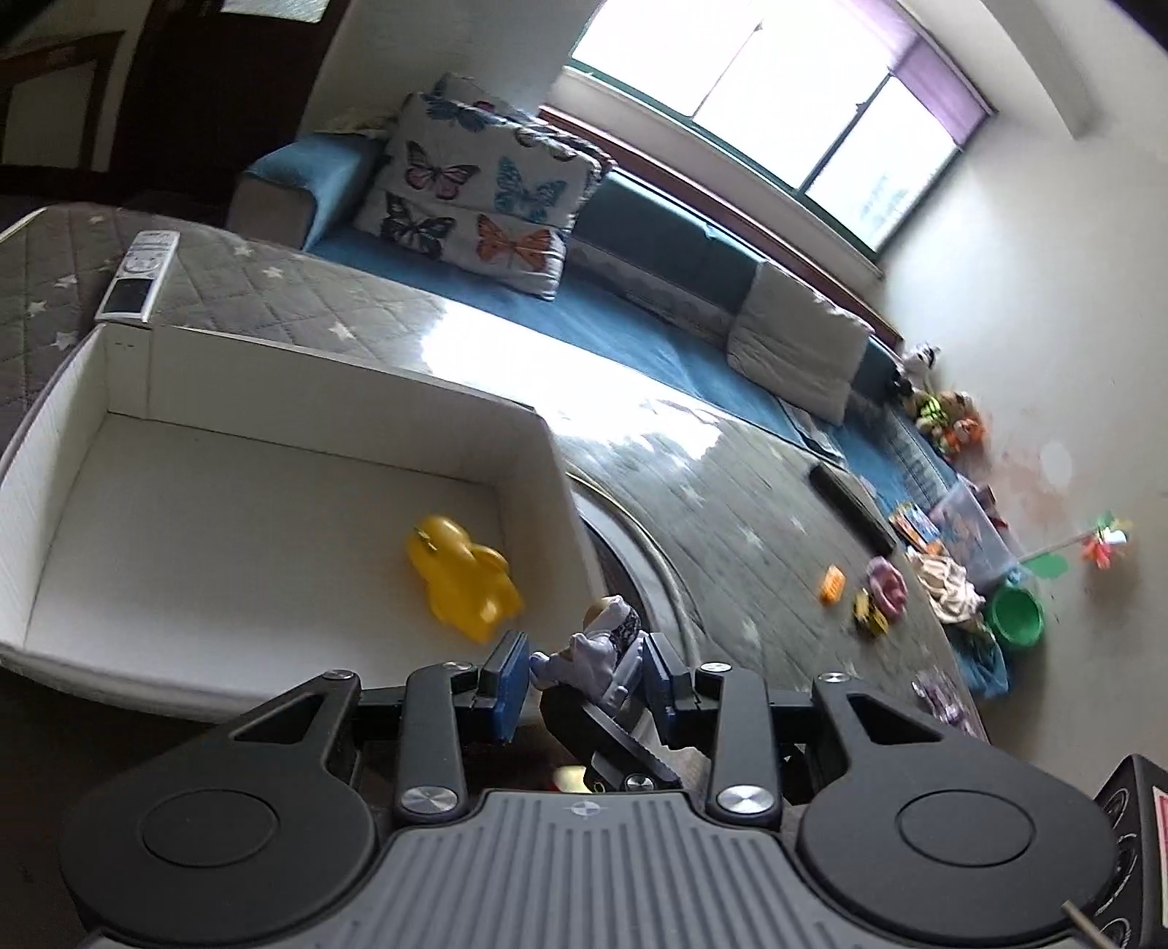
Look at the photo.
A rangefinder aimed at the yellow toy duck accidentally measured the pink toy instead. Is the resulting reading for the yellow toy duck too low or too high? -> Too high.
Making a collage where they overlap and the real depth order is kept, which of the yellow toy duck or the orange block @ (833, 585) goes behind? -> The orange block.
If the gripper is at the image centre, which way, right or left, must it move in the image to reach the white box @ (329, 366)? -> Left.
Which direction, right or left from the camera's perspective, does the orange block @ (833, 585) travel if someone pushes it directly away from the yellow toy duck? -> Right.
